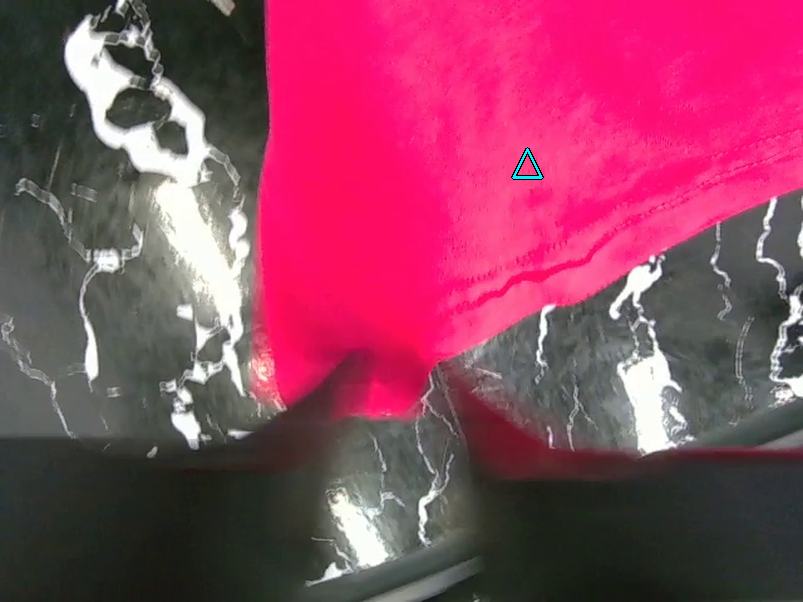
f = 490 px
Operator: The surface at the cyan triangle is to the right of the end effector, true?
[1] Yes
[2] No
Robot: 1
